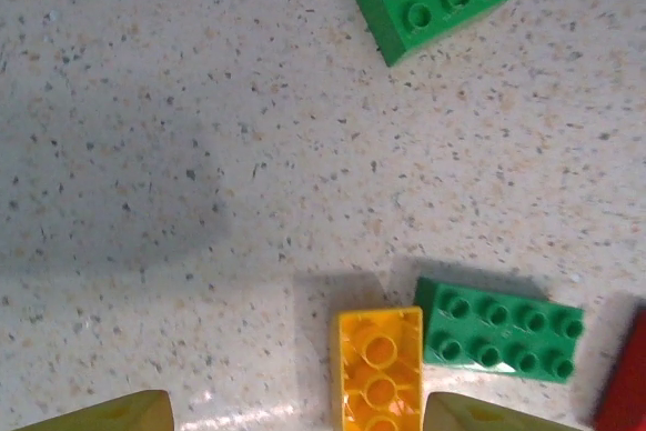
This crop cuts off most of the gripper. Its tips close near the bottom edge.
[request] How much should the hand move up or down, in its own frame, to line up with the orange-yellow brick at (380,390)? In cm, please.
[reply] 4.7 cm down
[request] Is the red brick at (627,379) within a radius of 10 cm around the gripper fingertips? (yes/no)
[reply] no
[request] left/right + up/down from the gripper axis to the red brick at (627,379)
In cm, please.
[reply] 14.5 cm right, then 6.0 cm down
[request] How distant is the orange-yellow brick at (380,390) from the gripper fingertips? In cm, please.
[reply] 8.0 cm
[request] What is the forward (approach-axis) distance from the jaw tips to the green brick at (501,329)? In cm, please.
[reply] 7.1 cm
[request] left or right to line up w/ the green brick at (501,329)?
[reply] right
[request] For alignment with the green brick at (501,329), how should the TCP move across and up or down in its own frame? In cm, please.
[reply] 8.0 cm right, then 2.9 cm down
